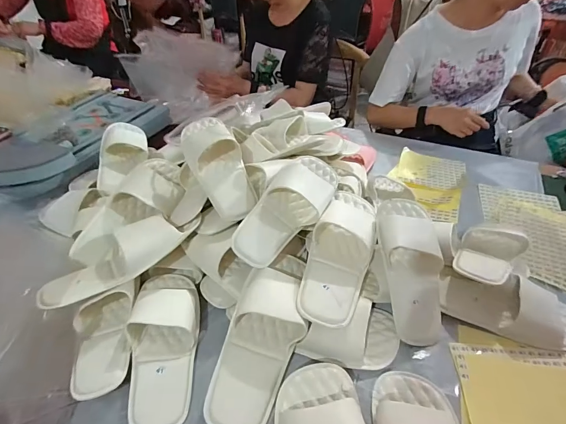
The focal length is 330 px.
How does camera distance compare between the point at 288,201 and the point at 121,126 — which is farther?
the point at 121,126

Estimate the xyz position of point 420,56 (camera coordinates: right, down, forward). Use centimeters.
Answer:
(39.8, -45.0, 95.0)

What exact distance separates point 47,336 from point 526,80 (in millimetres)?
1499

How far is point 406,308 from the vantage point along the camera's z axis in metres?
0.512

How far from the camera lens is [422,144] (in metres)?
0.982

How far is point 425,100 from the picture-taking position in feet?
3.405

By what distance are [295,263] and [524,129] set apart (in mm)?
1076

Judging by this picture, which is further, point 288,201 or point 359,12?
point 359,12

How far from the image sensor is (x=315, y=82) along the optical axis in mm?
1149

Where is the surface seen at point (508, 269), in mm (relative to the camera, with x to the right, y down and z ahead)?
(383, 97, 557)

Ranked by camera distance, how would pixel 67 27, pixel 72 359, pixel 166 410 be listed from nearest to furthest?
1. pixel 166 410
2. pixel 72 359
3. pixel 67 27

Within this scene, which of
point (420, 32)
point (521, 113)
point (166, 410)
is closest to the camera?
point (166, 410)

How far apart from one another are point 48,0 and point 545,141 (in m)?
2.334

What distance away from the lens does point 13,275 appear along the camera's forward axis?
57.4 cm

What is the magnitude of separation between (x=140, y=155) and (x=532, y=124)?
4.198 ft

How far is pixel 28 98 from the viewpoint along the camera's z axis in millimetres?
1030

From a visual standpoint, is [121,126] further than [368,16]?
No

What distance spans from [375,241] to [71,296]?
485 millimetres

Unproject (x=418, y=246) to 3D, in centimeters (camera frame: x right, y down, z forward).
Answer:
(22.5, 5.7, 54.4)

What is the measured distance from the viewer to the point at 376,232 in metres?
0.573

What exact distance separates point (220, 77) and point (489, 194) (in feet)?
2.741

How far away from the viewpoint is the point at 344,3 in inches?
92.37

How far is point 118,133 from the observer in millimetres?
795
